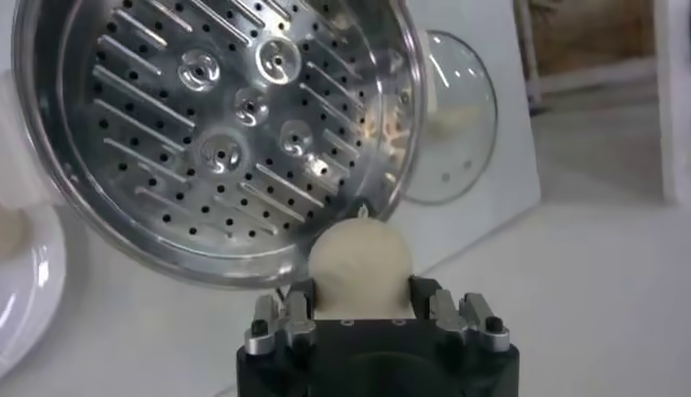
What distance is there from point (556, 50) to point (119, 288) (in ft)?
5.55

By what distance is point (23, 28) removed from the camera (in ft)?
0.66

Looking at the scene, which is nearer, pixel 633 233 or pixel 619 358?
pixel 619 358

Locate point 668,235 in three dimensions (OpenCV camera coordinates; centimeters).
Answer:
(48.2, 4.6, 52.9)

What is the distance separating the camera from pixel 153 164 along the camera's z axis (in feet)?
0.99

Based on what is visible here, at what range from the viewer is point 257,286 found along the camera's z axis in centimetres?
27.9

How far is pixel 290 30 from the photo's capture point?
0.34 meters

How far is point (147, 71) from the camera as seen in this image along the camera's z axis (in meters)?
0.29

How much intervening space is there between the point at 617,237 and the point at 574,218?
0.333ft

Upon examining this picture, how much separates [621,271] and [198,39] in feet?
1.93

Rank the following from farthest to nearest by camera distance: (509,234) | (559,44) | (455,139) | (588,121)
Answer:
(559,44) > (588,121) > (509,234) > (455,139)

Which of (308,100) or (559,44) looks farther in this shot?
(559,44)

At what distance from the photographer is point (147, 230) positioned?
0.30m

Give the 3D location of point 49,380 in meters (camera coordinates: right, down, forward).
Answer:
(-0.344, 0.201, 0.406)

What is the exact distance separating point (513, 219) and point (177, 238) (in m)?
0.64

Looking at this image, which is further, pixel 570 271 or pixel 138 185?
pixel 570 271

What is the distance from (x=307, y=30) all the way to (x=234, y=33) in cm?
7.0

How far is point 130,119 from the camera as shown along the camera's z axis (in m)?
0.29

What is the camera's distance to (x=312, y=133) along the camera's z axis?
0.36 metres

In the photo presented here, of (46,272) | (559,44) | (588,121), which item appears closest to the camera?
(46,272)

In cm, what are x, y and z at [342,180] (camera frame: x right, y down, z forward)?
(-0.6, -2.6, 37.7)

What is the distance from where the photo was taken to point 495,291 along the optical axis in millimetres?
528

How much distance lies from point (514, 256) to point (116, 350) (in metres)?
0.60
